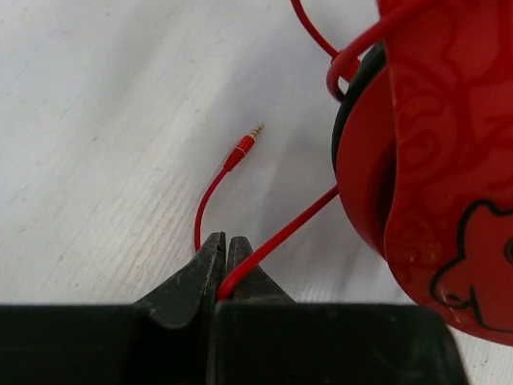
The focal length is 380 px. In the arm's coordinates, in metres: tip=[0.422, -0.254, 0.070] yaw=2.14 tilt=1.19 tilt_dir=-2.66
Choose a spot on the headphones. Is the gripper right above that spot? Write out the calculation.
Headphones: pixel (446, 136)
Going straight down, the gripper lands at: (213, 262)
Offset right in the picture ≈ 0.024 m
Offset up in the picture ≈ 0.004 m
Picture right, in the arm's axes = (cos(yaw), sin(yaw)) = (cos(2.14), sin(2.14)) = (-0.539, 0.842)
Picture up, in the arm's axes = (-sin(yaw), cos(yaw)) = (-0.842, -0.539)
Move = offset right × picture right + offset up × picture up = 0.024 × (-0.539, 0.842) + 0.004 × (-0.842, -0.539) = (-0.016, 0.018) m
New position = tip + move = (0.422, -0.254) + (-0.016, 0.018) = (0.406, -0.236) m
Distance to move = √((-0.016)² + 0.018²) = 0.024 m
Lined up (within 0.02 m)? 0.024 ≥ 0.02, so no
